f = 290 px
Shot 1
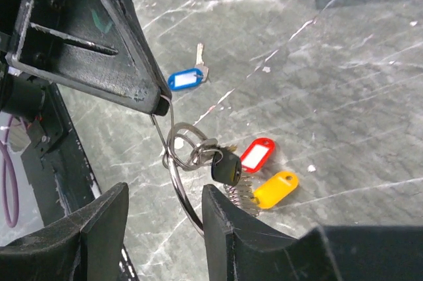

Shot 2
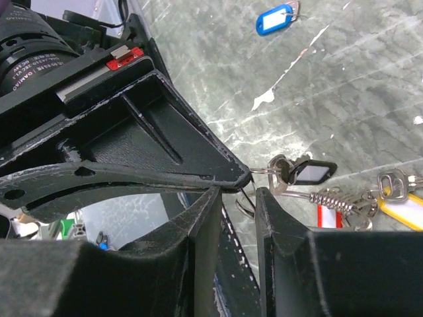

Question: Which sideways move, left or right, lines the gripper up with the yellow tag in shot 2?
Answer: right

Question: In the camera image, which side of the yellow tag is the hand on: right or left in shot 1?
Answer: left

